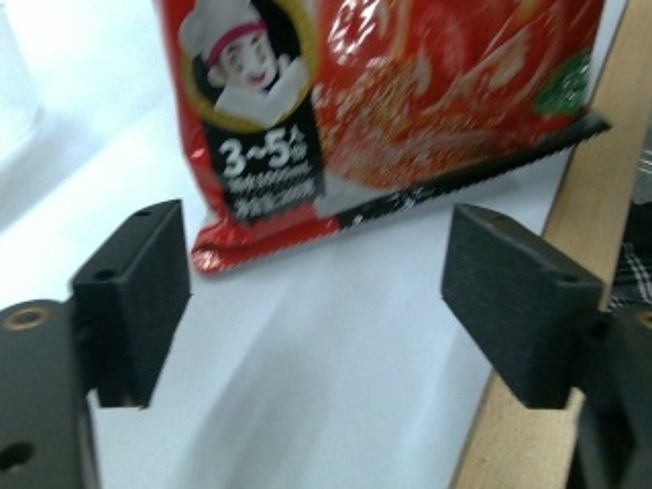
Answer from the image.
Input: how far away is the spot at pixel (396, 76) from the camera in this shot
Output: 5.7 inches
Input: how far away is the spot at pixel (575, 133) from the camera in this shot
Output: 7.2 inches
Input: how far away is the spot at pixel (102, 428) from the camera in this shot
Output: 4.9 inches
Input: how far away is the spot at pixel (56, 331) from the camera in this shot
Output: 2.6 inches
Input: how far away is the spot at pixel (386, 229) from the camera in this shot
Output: 7.0 inches
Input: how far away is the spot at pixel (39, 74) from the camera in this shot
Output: 8.6 inches
